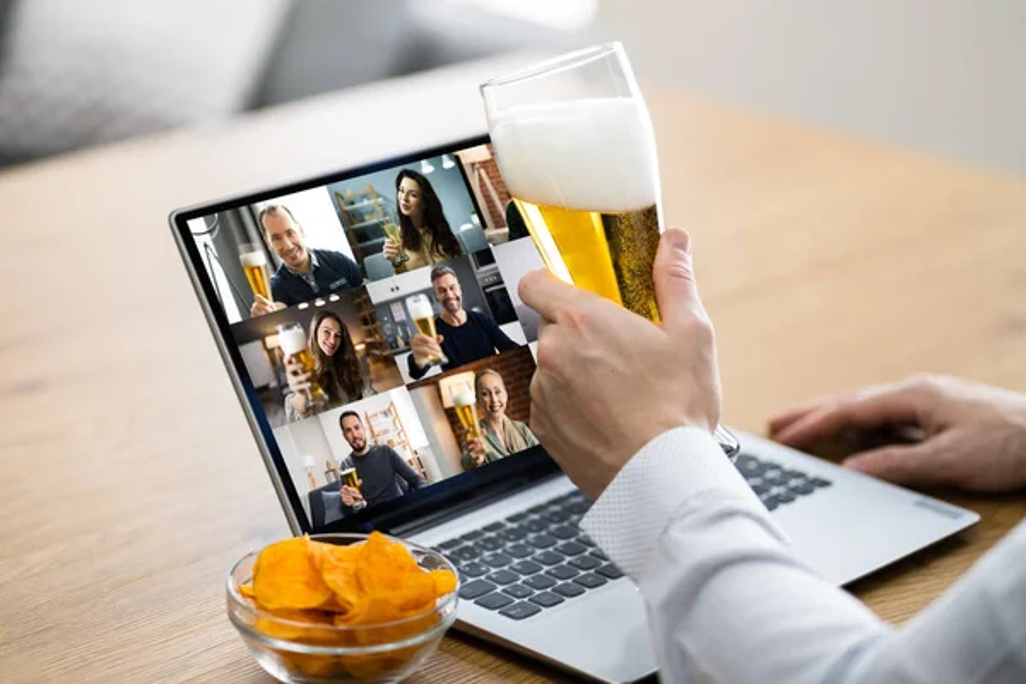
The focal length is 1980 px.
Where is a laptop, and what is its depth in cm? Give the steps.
Pixel: (418, 418)
Edges: (171, 219), (849, 582)
Span in pixels = √((849 - 171)² + (582 - 219)²) = 769 px
Physical span ≈ 43.5 cm
Depth = focal length · physical span / span in pixels = 1980 · 43.5 / 769 = 112.0 cm
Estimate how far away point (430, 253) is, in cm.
114.5
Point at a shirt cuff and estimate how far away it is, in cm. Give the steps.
Pixel: (659, 495)
Edges: (595, 542), (719, 445)
Span in pixels = √((719 - 595)² + (542 - 445)²) = 157 px
Physical span ≈ 7.5 cm
Depth = focal length · physical span / span in pixels = 1980 · 7.5 / 157 = 94.6 cm
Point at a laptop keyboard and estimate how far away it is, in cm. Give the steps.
Pixel: (566, 553)
Edges: (460, 580), (826, 481)
Span in pixels = √((826 - 460)² + (580 - 481)²) = 379 px
Physical span ≈ 21.1 cm
Depth = focal length · physical span / span in pixels = 1980 · 21.1 / 379 = 110.2 cm
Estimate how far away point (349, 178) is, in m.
1.144
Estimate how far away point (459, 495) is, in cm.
114.6
